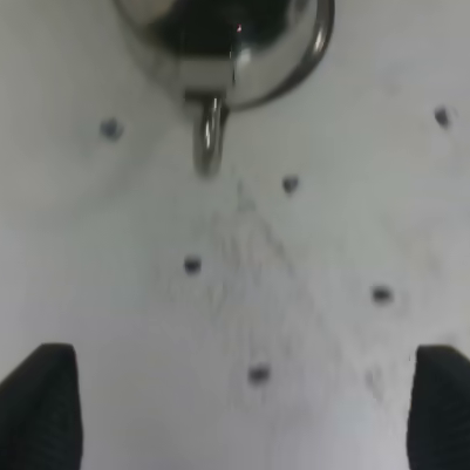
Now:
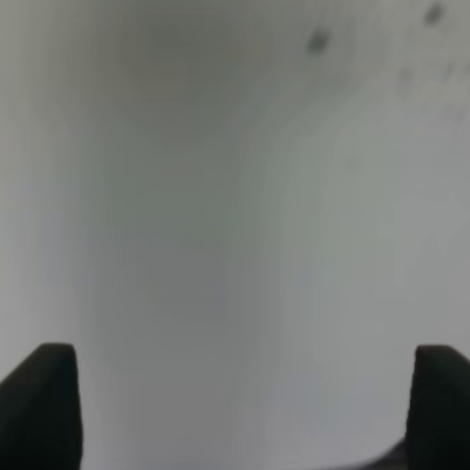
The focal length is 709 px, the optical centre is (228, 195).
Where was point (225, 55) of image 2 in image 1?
out of view
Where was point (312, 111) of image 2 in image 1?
out of view
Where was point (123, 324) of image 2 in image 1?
out of view
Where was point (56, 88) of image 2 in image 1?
out of view
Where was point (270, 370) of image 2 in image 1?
out of view
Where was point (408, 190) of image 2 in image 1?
out of view
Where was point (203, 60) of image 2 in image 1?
out of view
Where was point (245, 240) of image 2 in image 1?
out of view
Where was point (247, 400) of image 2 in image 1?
out of view
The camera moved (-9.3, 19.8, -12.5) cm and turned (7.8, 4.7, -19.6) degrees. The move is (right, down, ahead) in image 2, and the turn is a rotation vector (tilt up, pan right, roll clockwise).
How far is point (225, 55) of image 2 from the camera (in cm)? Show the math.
In image 1: out of view, so can't triangulate
Estimated depth ≈ 37.5 cm
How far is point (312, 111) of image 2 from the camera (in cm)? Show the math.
In image 1: out of view, so can't triangulate
Estimated depth ≈ 37.4 cm
